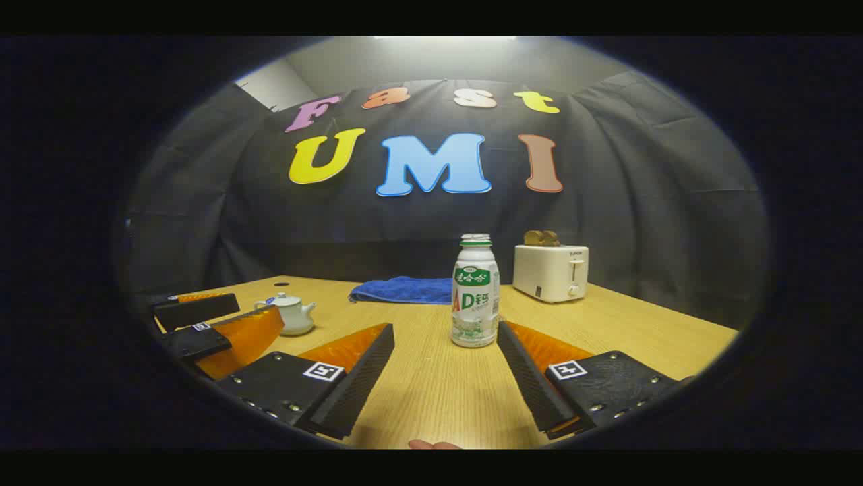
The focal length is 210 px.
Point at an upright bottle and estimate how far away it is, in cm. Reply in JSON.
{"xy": [475, 293], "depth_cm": 25.6}
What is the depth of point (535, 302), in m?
0.448
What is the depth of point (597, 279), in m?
0.550
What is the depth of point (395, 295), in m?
0.487
